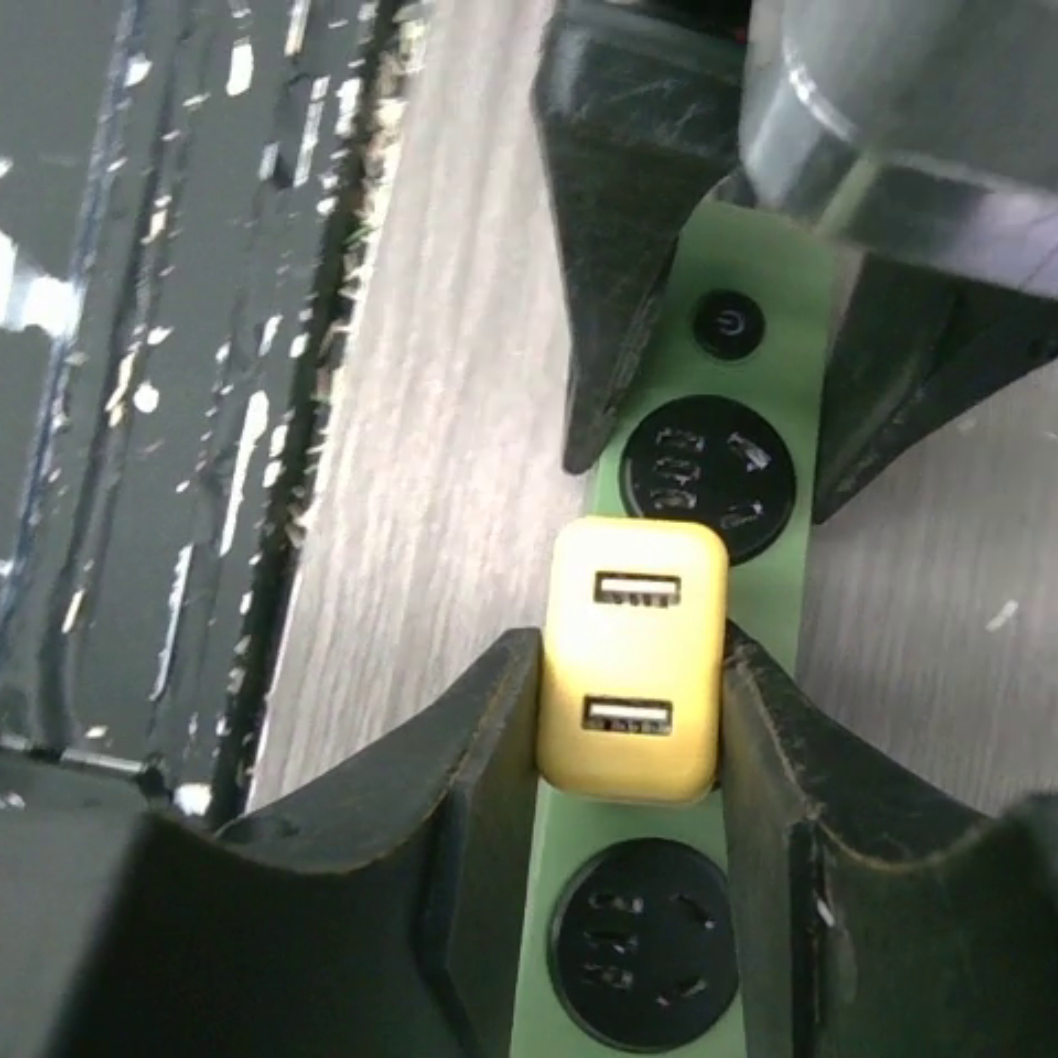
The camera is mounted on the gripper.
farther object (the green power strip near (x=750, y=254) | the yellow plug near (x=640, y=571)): The green power strip
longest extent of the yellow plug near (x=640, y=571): 0.038 m
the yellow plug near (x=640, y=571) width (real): 0.024 m
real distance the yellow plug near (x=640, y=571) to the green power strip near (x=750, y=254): 0.094 m
